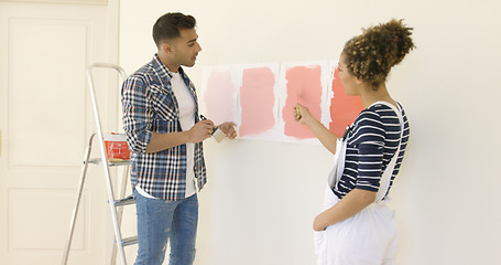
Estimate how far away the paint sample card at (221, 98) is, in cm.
215.4
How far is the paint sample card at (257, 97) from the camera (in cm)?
196.4
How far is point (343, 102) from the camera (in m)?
1.644
